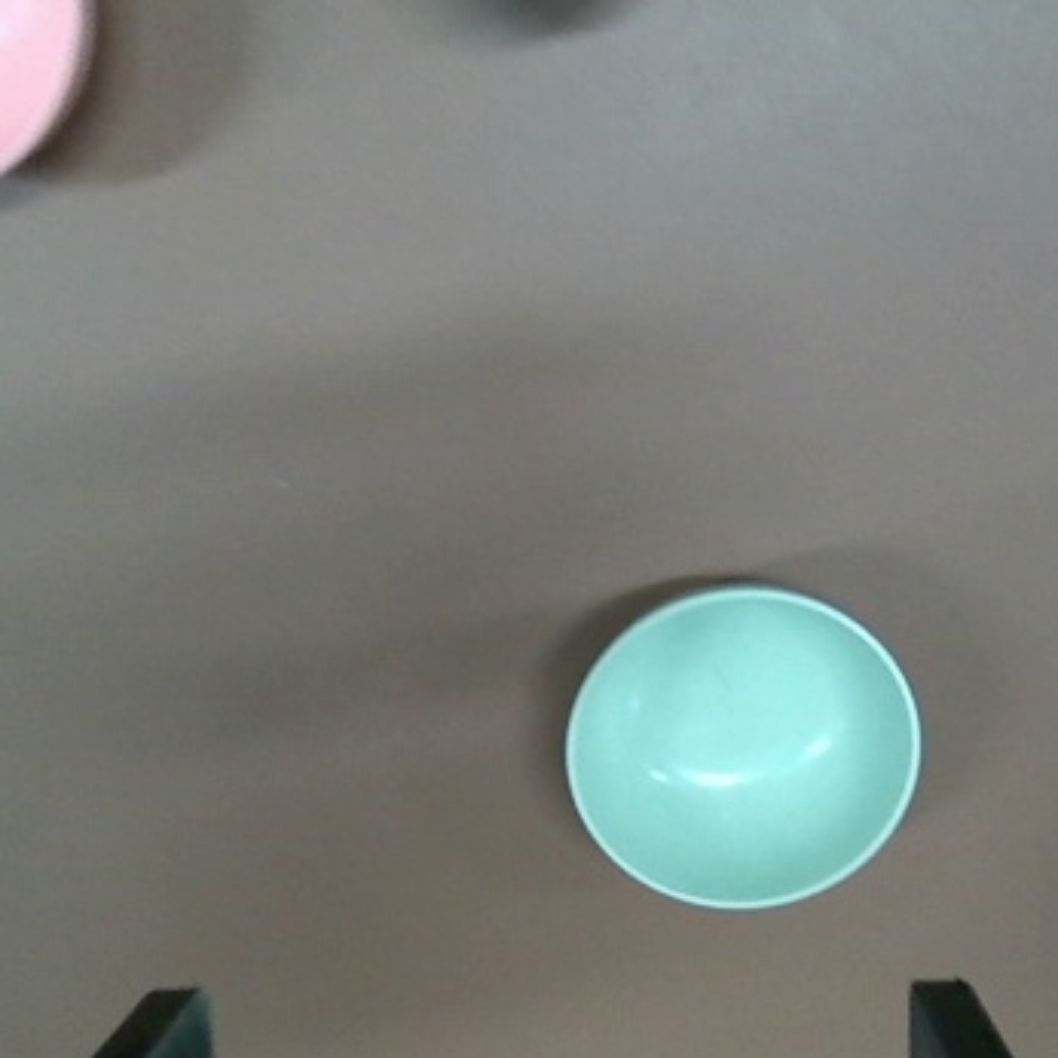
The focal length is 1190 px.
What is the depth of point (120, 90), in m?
0.42
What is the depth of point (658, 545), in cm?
48.0
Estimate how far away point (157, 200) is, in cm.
43.5
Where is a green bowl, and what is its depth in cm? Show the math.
Pixel: (747, 729)
Edge pixels: (624, 869), (864, 629)
Size in pixels = √((864 - 624)² + (869 - 629)²) = 339 px
True size ≈ 13.7 cm
Depth = focal length · true size / size in pixels = 1190 · 13.7 / 339 = 48.1 cm
